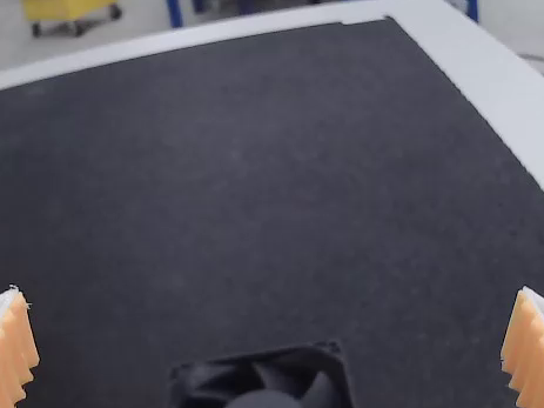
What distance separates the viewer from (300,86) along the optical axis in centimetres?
75.2

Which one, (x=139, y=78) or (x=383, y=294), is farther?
(x=139, y=78)

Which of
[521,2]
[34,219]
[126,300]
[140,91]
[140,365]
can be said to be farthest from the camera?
[521,2]

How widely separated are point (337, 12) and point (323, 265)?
0.71m

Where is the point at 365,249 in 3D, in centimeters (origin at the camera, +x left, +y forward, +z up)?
(-6.6, 45.6, -3.2)

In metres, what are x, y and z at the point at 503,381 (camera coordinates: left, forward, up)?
(-0.128, 0.326, -0.098)

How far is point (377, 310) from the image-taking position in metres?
0.40

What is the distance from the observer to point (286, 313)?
1.340ft

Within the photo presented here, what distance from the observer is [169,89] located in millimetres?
812

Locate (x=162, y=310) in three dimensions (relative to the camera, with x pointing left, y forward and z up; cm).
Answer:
(7.3, 42.7, -7.2)

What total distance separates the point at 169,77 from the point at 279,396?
631 mm

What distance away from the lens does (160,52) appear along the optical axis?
986 mm

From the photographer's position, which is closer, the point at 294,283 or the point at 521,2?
the point at 294,283

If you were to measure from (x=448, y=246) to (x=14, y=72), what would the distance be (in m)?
0.90

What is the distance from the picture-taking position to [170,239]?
1.651ft

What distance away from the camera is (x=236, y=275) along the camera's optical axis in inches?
17.73

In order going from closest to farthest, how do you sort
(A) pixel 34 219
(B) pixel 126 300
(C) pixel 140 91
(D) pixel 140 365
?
(D) pixel 140 365 → (B) pixel 126 300 → (A) pixel 34 219 → (C) pixel 140 91

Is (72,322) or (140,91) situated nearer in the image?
(72,322)

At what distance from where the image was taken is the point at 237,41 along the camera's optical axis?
0.96 m

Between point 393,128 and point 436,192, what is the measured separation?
0.420 feet

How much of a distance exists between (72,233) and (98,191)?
0.236 feet

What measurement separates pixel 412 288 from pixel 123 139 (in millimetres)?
403

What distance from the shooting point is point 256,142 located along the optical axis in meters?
0.63
